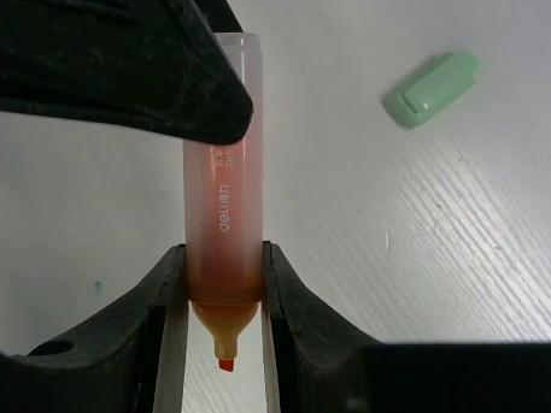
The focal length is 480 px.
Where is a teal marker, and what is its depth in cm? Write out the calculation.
Position in the image: (440, 82)
Edge pixels: (421, 70), (447, 105)
Span in the image = √((447 - 421)² + (105 - 70)²) = 44 px
Actual span ≈ 2.3 cm
Depth = focal length · actual span / span in the image = 480 · 2.3 / 44 = 25.1 cm
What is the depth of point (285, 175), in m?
0.264
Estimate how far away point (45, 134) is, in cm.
28.3
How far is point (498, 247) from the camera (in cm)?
24.8
